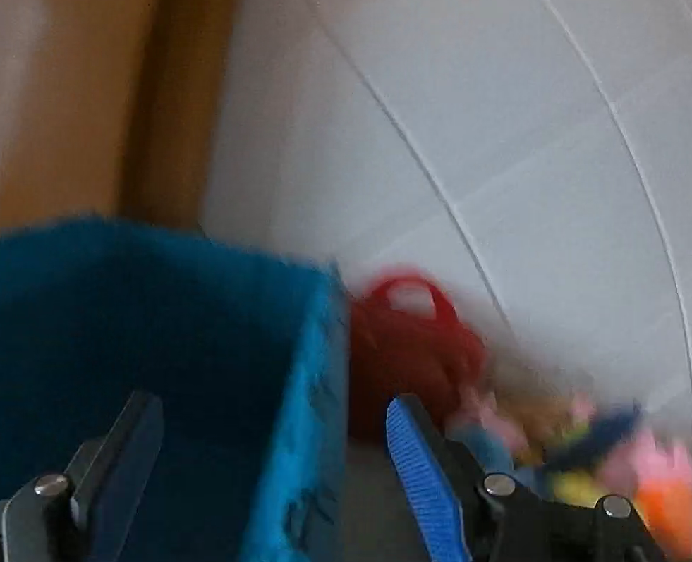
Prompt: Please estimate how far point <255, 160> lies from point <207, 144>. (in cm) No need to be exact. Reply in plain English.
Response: Point <255, 160> and point <207, 144> sit about 10 cm from each other.

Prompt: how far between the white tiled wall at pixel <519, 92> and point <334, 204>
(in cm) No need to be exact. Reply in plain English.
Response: The 3D distance between the white tiled wall at pixel <519, 92> and point <334, 204> comes to 42 cm.

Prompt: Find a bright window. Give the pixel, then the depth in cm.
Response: I can't find the bright window in this picture.

